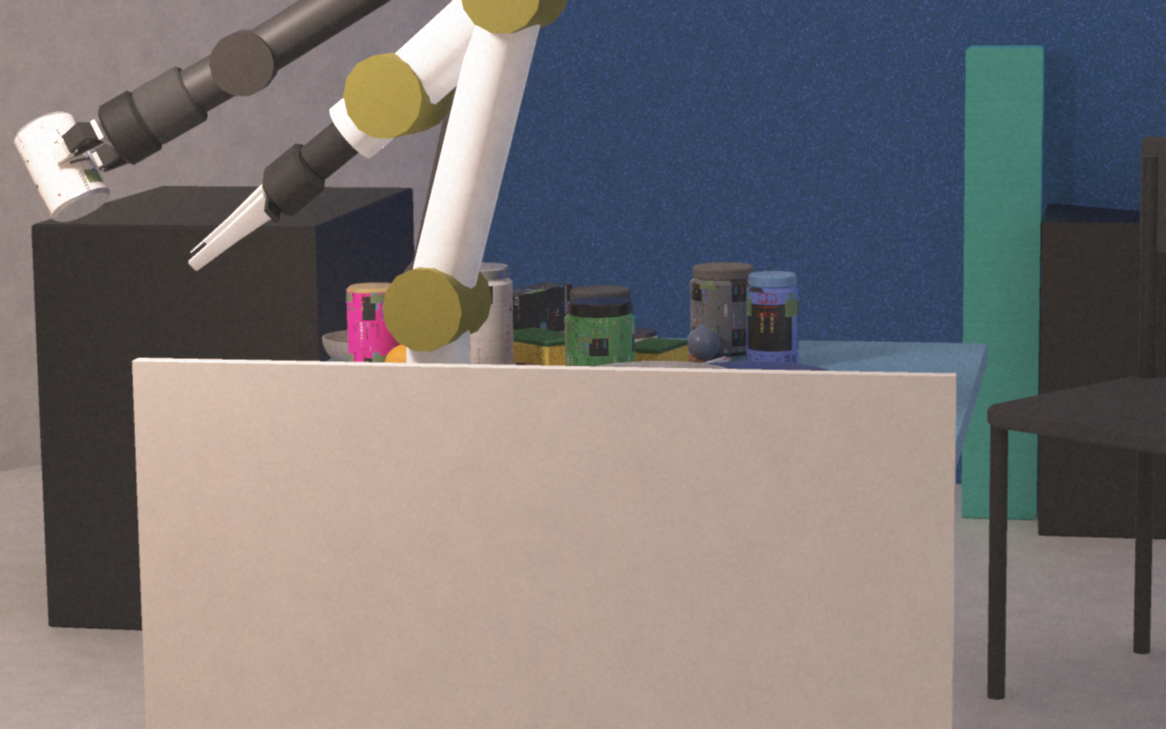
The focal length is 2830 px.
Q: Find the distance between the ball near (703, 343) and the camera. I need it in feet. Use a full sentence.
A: Relative to the camera, the ball near (703, 343) sits at a depth of 11.9 ft.
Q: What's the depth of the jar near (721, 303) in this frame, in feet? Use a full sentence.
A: The camera's distance to the jar near (721, 303) comes out to 12.0 ft.
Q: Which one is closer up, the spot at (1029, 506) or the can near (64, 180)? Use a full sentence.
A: Out of the spot at (1029, 506) and the can near (64, 180), closest to the camera is the can near (64, 180).
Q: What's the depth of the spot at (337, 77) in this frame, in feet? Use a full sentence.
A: The scene depth at the spot at (337, 77) is 22.4 ft.
